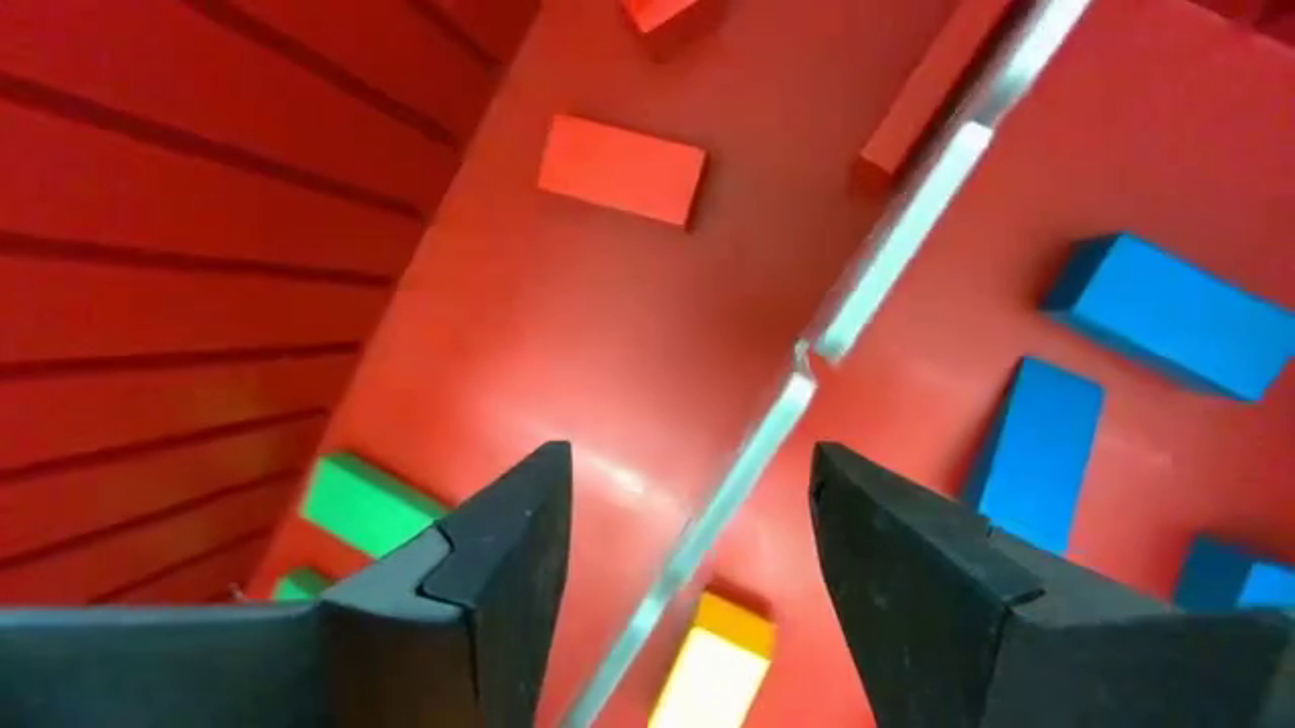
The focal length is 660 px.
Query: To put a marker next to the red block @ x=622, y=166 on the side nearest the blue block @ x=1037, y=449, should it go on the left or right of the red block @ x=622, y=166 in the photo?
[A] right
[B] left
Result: [A]
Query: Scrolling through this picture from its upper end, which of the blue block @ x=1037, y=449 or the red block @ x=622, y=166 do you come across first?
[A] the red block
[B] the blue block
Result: [A]
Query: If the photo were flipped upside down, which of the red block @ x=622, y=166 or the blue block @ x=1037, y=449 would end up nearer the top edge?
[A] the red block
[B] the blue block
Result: [B]
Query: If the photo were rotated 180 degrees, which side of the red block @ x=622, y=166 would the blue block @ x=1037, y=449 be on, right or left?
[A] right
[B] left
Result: [B]
